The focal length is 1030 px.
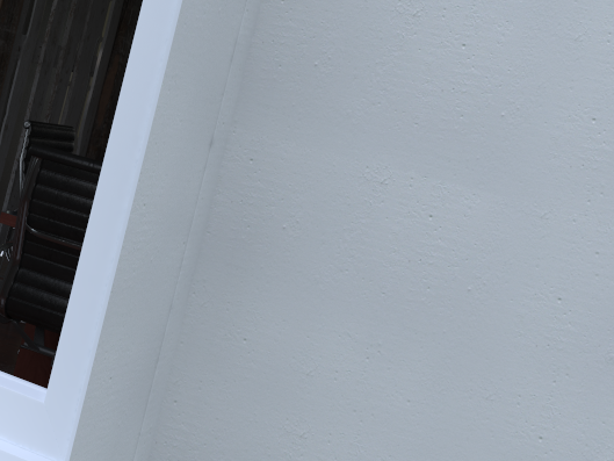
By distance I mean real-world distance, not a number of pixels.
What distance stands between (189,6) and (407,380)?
21.8 inches

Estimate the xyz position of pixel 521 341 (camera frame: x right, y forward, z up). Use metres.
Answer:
(0.26, 1.33, -0.13)

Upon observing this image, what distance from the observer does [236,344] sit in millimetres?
1425

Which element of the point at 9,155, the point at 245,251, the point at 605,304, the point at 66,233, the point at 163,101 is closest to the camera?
the point at 163,101

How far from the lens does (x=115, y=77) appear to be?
18.7ft

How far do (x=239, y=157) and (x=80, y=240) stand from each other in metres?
1.97

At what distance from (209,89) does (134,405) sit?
422 millimetres

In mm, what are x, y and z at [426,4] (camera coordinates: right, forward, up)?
(157, 1344, 296)

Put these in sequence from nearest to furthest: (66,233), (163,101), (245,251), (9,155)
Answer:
(163,101) → (245,251) → (66,233) → (9,155)

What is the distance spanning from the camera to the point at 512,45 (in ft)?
4.32

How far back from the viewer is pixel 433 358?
1.36 meters

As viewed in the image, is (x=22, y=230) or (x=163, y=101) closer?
(x=163, y=101)

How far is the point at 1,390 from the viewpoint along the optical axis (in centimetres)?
139

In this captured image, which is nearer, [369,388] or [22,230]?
[369,388]

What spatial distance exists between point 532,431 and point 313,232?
0.36 meters

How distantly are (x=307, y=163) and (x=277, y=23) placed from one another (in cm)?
20

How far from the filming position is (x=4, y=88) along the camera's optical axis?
15.5 feet

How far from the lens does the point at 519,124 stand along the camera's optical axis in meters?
1.32

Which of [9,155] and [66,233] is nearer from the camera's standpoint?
[66,233]

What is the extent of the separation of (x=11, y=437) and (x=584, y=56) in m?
0.89

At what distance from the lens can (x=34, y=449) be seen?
1.37 metres

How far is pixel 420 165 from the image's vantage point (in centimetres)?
135

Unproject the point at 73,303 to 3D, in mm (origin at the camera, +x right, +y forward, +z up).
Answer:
(-308, 1355, -97)
